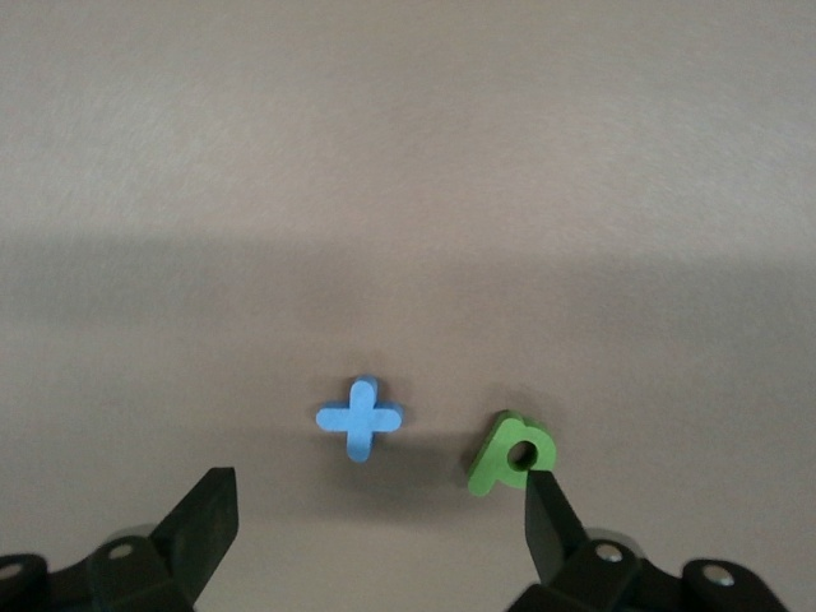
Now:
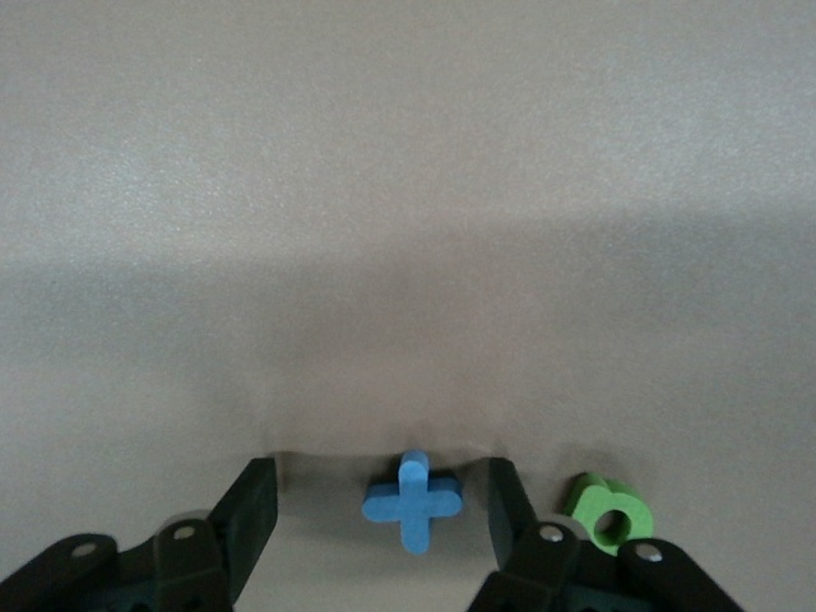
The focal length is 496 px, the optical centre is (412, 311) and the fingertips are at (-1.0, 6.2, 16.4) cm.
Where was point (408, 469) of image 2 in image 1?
[359, 388]
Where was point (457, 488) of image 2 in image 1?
[398, 409]
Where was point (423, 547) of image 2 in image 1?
[365, 456]
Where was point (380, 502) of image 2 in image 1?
[332, 414]
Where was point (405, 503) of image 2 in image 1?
[353, 416]
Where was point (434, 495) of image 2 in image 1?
[378, 412]
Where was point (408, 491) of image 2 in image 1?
[357, 406]
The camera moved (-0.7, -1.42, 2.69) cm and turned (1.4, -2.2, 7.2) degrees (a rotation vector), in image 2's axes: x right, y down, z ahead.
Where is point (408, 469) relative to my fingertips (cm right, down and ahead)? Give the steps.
Same point in image 1: (359, 388)
Lens distortion: small
With the camera's turn undone = (359, 388) rotated by (-1.4, 2.2, -7.2) degrees = (389, 405)
Parallax in y = 405 - 469 = -64 px
Pixels from centre = 405 - 311 = 94 px
Depth = (focal length * move down - pixels from centre * move ahead) / parallax = (496 * (-1.42) - 94 * 2.69) / (-64) = (-704.32 - 252.86) / (-64) = -957.18 / (-64) = 15.0 cm
Right of the camera = (x - centre x) * depth / focal length = (408 - 412) * 15.0 / 496 = -0.1 cm
Down from the camera = (y - centre y) * depth / focal length = (469 - 311) * 15.0 / 496 = 4.8 cm
Offset = (right, down, depth) - fingertips = (-0.1, 4.8, 15.0) - (-1.0, 6.2, 16.4) = (0.9, -1.4, -1.4) cm
Between the fingers? maybe
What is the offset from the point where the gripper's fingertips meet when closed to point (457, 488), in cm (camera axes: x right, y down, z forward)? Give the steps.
Same point in image 1: (398, 409)
Lens distortion: small
With the camera's turn undone = (398, 409) rotated by (-1.4, 2.2, -7.2) degrees = (430, 421)
Parallax in y = 421 - 488 = -67 px
Pixels from centre = 421 - 311 = 110 px
Depth = (focal length * move down - pixels from centre * move ahead) / parallax = (496 * (-1.42) - 110 * 2.69) / (-67) = (-704.32 - 295.9) / (-67) = -1000.22 / (-67) = 14.9 cm
Right of the camera = (x - centre x) * depth / focal length = (457 - 412) * 14.9 / 496 = 1.4 cm
Down from the camera = (y - centre y) * depth / focal length = (488 - 311) * 14.9 / 496 = 5.3 cm
Offset = (right, down, depth) - fingertips = (1.4, 5.3, 14.9) - (-1.0, 6.2, 16.4) = (2.4, -0.9, -1.5) cm
Between the fingers? maybe
